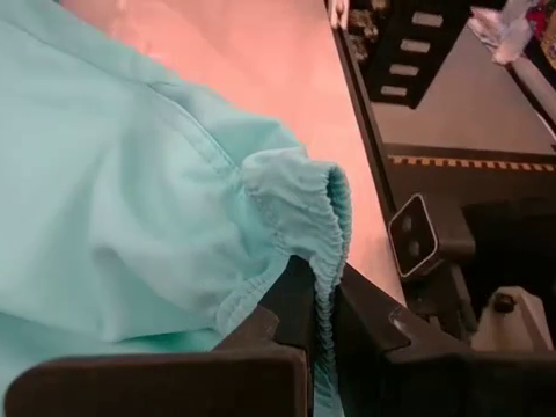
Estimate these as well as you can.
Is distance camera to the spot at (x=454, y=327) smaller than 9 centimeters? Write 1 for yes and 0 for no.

0

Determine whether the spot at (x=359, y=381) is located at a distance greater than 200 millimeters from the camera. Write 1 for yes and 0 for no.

0

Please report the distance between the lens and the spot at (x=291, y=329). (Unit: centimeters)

6.5 centimeters.

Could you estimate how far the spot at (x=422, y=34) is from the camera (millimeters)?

582 millimeters.

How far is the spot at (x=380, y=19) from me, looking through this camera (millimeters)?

578 millimeters.

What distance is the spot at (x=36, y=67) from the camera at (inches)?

9.2 inches.

